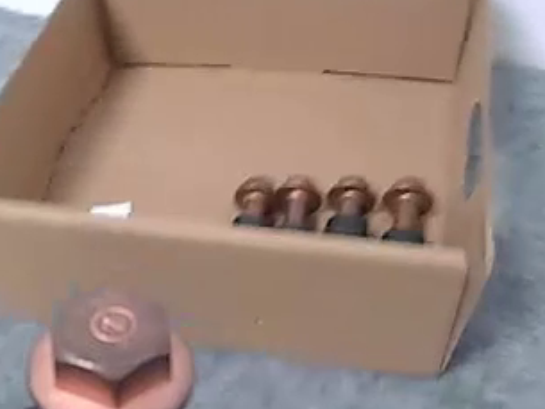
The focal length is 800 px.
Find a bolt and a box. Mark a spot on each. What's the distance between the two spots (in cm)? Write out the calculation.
Bolt: at (410, 200), depth ≈ 34.1 cm
Box: at (183, 74), depth ≈ 43.7 cm
Difference in the image plane ≈ 12.3 cm
Depth difference = 43.7 - 34.1 = 9.6 cm
Distance = sqrt(difference in the image plane^2 + depth difference^2) = sqrt(12.3^2 + 9.6^2) = 15.6 cm
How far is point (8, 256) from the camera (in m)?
0.309
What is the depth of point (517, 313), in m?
0.319
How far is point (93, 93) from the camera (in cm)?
43.0
